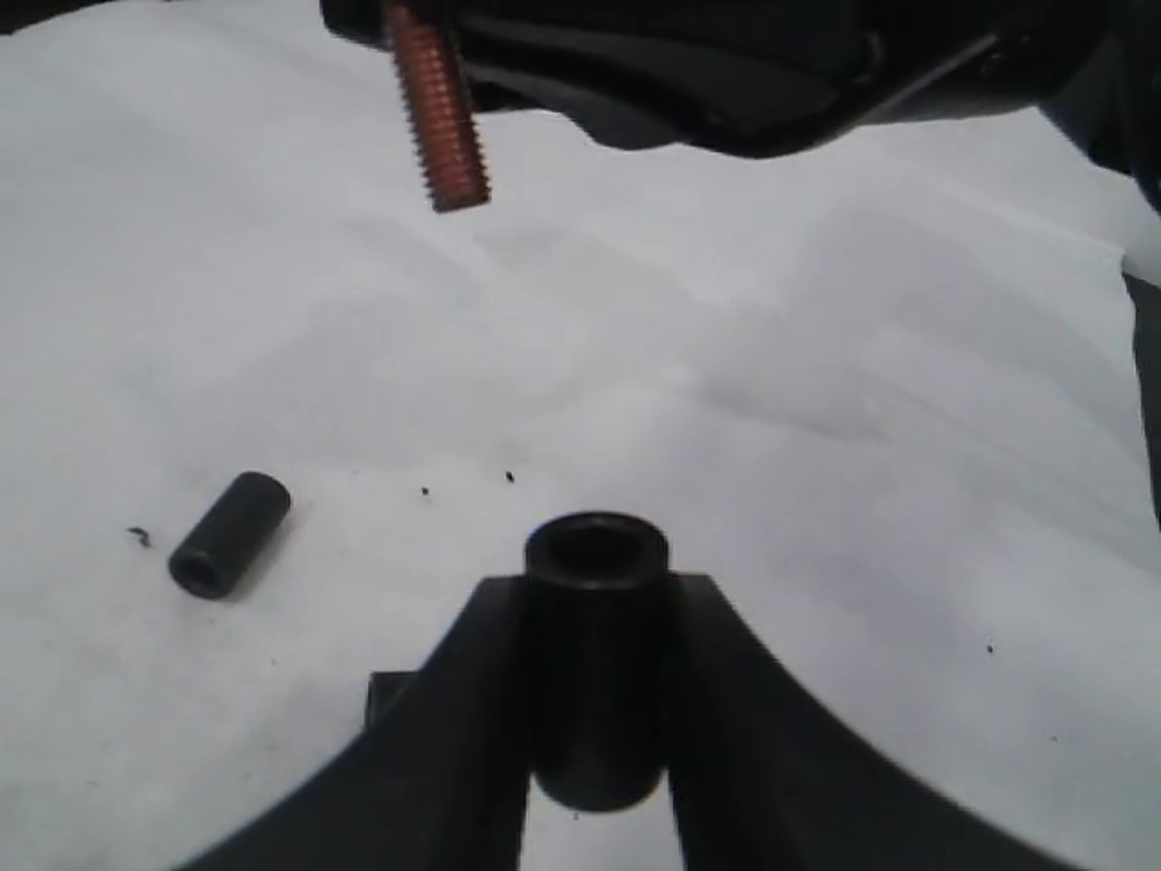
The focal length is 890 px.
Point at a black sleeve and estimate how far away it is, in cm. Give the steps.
Location: (597, 677)
Edge pixels: (597, 512), (597, 812)
Span in pixels = 812 - 512 = 300 px
Real span: about 3.7 cm
Distance = focal length * real span / span in pixels = 890 * 3.7 / 300 = 11.0 cm
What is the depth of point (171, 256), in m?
0.342
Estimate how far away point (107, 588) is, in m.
0.227
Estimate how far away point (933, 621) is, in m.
0.297
